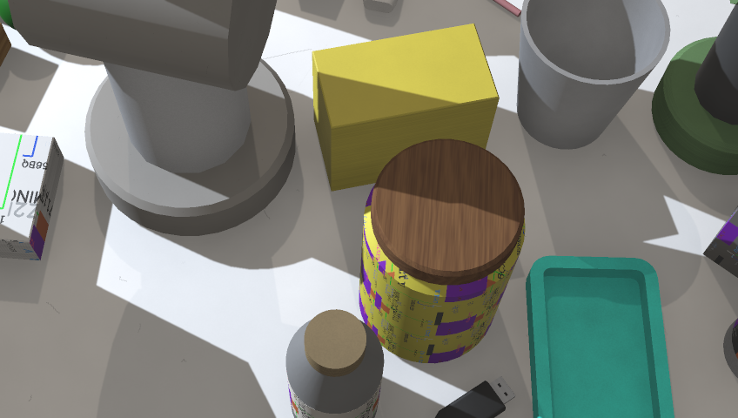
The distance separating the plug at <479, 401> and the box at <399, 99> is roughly 17.8 centimeters.
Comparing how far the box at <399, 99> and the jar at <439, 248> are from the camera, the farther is the box.
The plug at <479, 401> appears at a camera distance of 59.0 centimeters.
